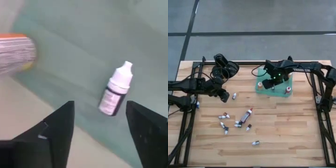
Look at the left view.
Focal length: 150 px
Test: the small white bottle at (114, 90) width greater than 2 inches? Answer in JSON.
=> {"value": false}
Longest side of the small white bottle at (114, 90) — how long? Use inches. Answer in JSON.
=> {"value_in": 2.0}
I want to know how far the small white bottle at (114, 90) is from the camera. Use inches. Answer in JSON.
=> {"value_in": 5.1}
